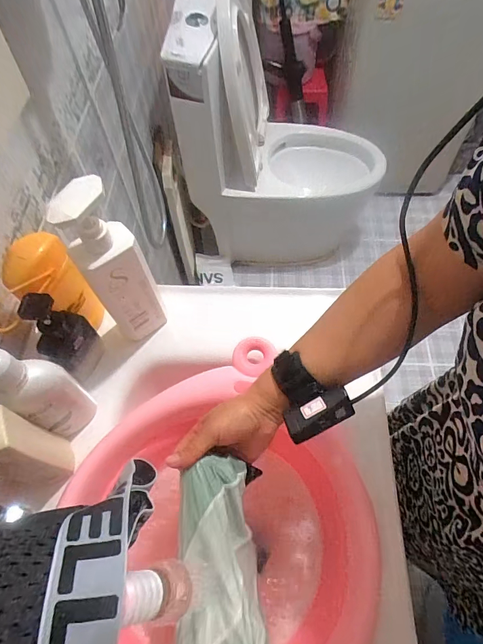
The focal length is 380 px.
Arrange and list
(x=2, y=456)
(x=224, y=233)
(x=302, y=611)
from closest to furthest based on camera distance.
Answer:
(x=2, y=456) → (x=302, y=611) → (x=224, y=233)

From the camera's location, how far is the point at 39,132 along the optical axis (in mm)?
595

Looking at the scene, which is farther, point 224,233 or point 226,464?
point 224,233

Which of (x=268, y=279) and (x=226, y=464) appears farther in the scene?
(x=268, y=279)

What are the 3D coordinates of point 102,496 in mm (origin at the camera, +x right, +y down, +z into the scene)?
(-176, 224, 499)

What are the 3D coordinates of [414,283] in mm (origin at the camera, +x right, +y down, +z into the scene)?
(167, -36, 357)

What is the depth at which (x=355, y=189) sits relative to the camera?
4.146ft

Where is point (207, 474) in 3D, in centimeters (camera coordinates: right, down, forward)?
(-3.3, 15.7, 39.1)

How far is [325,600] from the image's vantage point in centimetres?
42.8

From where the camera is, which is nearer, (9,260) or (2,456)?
(2,456)

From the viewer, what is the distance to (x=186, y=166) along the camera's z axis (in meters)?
1.276

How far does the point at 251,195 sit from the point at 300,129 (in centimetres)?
34.5

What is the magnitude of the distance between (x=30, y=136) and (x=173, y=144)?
0.694 m

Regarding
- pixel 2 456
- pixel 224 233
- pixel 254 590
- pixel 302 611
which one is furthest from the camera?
pixel 224 233

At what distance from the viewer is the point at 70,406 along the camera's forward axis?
1.580ft

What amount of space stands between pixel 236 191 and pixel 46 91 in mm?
721

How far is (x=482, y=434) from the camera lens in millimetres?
264

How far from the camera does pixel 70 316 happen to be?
1.642 ft

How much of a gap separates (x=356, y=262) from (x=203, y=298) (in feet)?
3.705

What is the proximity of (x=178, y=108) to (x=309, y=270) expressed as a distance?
0.780m

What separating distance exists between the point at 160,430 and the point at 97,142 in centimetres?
58.7

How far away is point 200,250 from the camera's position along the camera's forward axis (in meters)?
1.631

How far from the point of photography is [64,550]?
7.80 inches
